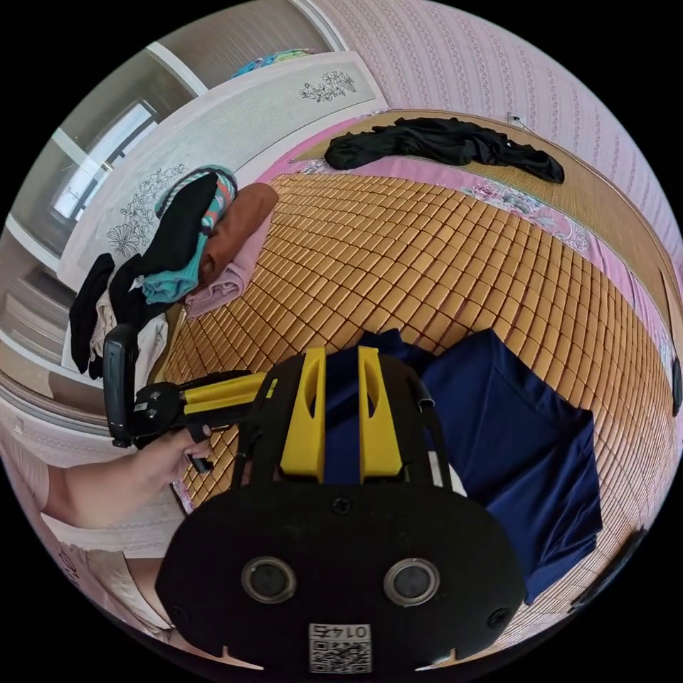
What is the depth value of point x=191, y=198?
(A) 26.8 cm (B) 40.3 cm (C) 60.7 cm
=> (A) 26.8 cm
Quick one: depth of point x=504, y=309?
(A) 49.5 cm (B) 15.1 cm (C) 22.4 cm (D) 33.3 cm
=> (C) 22.4 cm
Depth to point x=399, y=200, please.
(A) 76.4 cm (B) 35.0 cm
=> (B) 35.0 cm
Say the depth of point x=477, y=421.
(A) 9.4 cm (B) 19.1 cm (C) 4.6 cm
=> (B) 19.1 cm
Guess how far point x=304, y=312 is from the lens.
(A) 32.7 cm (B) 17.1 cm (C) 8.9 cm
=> (A) 32.7 cm
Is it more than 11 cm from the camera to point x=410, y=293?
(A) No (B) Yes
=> (B) Yes
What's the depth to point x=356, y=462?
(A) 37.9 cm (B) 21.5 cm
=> (B) 21.5 cm
